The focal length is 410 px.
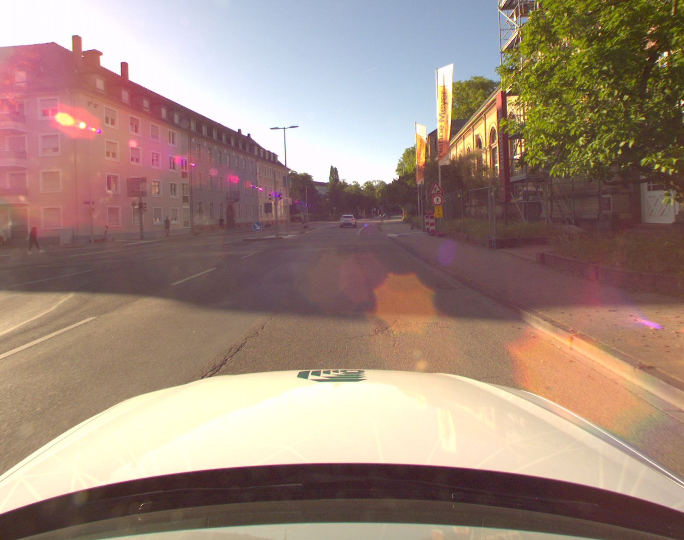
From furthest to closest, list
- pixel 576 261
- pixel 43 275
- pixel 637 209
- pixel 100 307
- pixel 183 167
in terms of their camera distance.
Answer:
pixel 183 167 → pixel 637 209 → pixel 43 275 → pixel 576 261 → pixel 100 307

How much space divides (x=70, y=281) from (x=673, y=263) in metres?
12.7

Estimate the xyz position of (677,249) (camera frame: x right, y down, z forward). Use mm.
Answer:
(5513, -365, 7051)

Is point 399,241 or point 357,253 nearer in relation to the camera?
point 357,253

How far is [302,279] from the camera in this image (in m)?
9.74

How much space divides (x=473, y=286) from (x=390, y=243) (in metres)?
12.4

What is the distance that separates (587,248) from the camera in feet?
28.6

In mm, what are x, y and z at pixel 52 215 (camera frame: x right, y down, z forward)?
(-21351, -3993, 29172)

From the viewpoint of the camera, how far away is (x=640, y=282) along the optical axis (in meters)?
7.06

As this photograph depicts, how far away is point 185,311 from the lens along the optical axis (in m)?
6.70

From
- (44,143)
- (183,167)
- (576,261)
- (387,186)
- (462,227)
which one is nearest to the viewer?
(576,261)

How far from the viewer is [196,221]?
153 feet

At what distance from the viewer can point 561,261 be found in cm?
948

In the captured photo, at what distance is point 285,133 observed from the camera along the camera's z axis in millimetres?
32705

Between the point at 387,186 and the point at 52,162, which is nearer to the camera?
the point at 52,162

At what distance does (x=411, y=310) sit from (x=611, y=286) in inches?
138

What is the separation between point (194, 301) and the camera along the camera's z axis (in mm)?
7527

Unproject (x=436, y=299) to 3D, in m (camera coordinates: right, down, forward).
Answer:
(1.66, 0.49, 7.53)

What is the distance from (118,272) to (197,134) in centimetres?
3792

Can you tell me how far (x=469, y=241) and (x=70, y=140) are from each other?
28542 mm

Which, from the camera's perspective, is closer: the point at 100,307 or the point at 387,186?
the point at 100,307

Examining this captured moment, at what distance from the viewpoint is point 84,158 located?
28838 millimetres

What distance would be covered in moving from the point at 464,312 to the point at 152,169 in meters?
38.1
